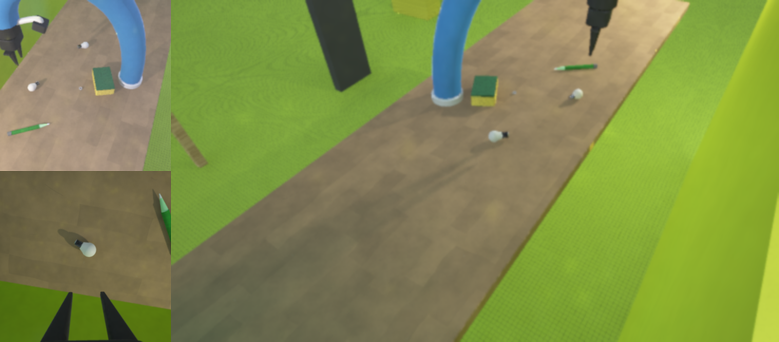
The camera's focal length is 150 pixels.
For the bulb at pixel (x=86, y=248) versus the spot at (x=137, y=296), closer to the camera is the bulb at pixel (x=86, y=248).
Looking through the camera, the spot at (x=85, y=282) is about 12.3 inches away.
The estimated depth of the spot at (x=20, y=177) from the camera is 10.0 inches.
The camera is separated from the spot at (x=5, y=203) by 10.5 inches.
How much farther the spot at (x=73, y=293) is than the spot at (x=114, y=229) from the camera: 19.1 inches.
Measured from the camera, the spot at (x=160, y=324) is 26.1 inches away.
